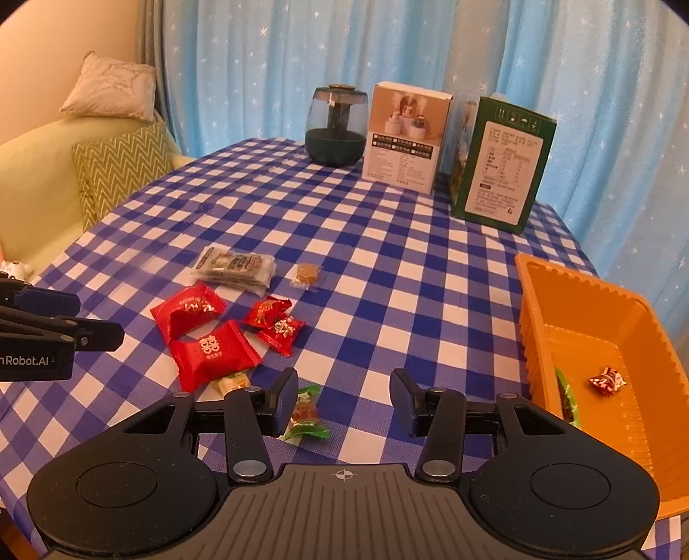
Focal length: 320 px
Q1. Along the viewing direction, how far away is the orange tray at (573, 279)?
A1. Around 28.5 cm.

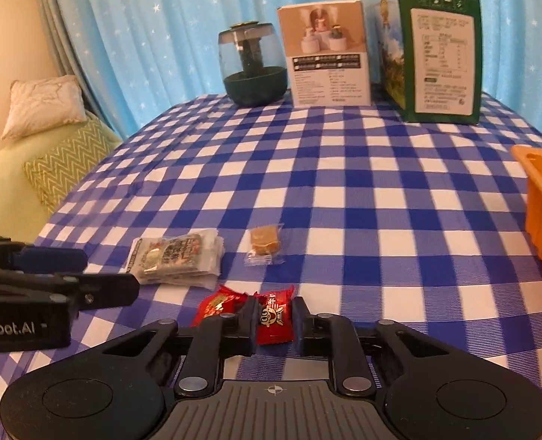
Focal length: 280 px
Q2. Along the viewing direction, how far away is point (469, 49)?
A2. Around 25.1 cm.

